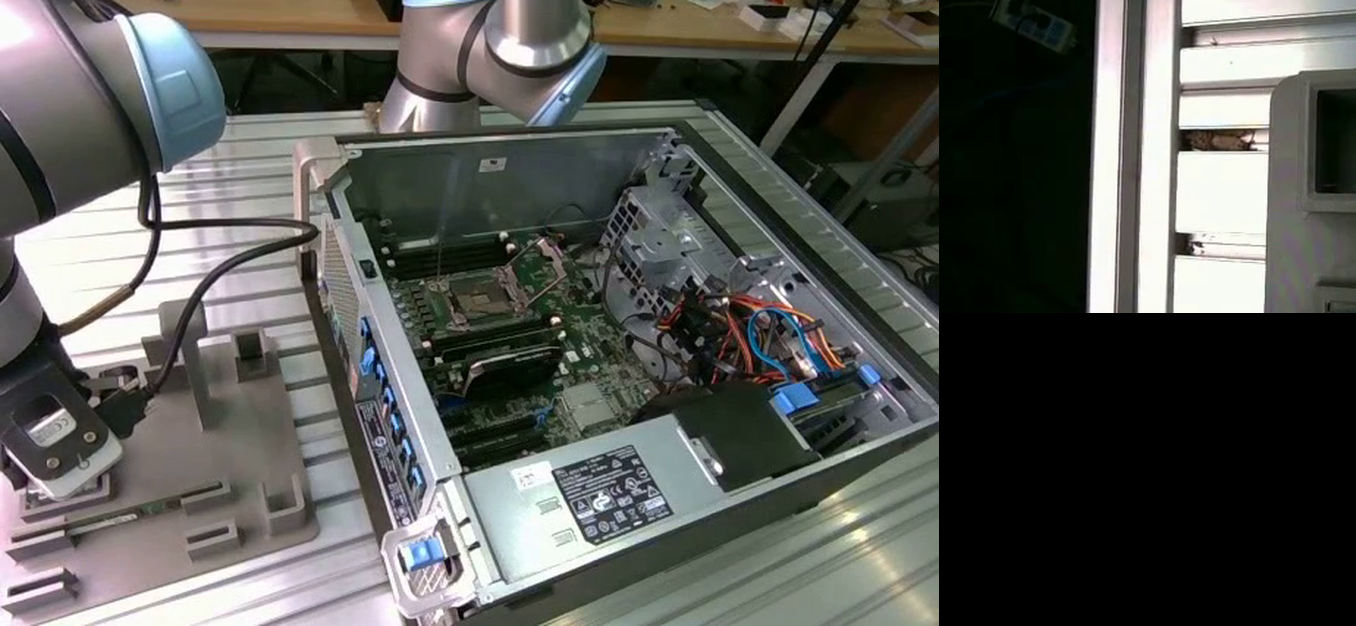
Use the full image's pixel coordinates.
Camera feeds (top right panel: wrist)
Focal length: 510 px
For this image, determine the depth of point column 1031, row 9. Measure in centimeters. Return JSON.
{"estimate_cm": 114.4}
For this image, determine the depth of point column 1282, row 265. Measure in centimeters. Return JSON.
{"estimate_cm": 15.8}
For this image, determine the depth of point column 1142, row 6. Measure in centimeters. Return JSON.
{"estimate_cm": 18.0}
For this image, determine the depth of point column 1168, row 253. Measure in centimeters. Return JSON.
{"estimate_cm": 17.1}
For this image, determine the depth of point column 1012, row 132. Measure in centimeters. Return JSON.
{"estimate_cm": 114.5}
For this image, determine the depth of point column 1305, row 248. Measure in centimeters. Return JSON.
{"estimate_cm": 15.5}
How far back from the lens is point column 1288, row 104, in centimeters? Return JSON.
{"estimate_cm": 16.0}
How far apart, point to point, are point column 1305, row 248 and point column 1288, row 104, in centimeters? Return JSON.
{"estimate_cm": 4.6}
